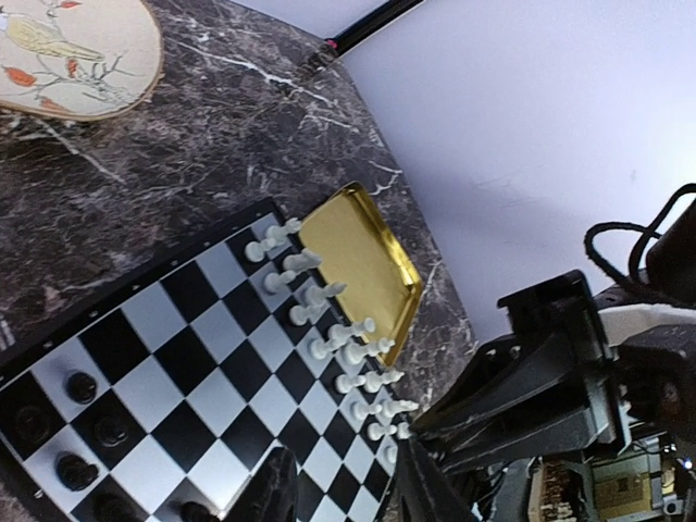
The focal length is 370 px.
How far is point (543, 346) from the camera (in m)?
0.143
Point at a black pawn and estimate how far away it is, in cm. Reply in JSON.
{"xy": [76, 473], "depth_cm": 12.3}
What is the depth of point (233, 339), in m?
0.234
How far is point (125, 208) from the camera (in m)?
0.220
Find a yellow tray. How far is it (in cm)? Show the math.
Pixel: (346, 231)
Edge pixels: (325, 203), (407, 333)
Apparent size = √((407 - 325)² + (333 - 203)²) = 154 px
True size ≈ 17.8 cm
Distance = focal length · true size / apparent size = 370 · 17.8 / 154 = 42.8 cm
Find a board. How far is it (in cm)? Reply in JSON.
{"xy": [197, 358], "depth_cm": 20.8}
